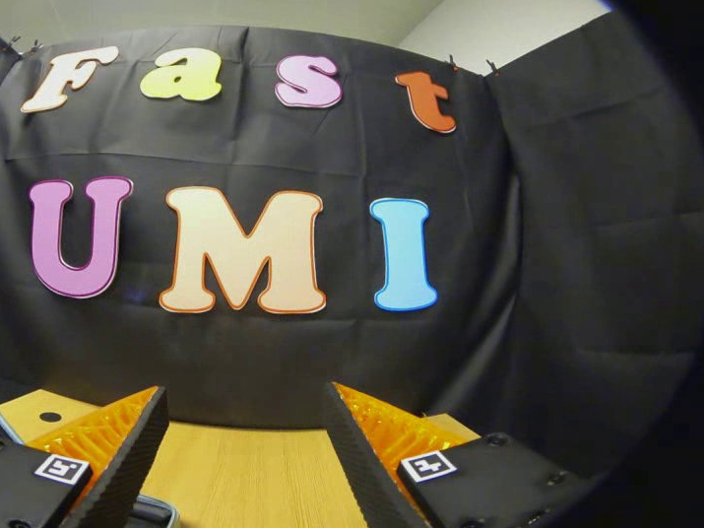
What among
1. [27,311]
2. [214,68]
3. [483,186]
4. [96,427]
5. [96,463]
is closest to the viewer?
[96,463]

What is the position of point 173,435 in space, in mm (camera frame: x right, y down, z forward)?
(-361, 461, 535)

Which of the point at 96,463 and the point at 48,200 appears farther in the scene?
the point at 48,200

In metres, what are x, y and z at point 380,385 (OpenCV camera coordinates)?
(0.095, 0.353, 0.771)

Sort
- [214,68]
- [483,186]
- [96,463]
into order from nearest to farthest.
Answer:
1. [96,463]
2. [214,68]
3. [483,186]

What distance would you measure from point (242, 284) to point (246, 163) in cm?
33.5

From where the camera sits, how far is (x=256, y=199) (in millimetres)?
697

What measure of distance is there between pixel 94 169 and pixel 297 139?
0.54 m

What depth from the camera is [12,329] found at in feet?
1.39

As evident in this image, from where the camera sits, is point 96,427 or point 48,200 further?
point 48,200

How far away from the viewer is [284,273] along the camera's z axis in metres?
0.70

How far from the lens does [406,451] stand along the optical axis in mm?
98

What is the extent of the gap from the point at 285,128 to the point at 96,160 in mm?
504

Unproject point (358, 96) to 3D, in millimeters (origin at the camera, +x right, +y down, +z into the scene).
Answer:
(61, -565, 837)

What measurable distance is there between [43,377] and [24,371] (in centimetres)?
7.1

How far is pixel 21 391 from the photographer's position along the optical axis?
1.367 feet

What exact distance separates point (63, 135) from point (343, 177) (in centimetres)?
78.3

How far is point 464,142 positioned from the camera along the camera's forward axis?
3.096 feet

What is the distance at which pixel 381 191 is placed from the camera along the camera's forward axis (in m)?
0.82

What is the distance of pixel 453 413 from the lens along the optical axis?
885 mm

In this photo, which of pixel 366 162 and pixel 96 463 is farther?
pixel 366 162

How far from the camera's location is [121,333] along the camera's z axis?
546 mm

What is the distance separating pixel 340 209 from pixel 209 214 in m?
0.32
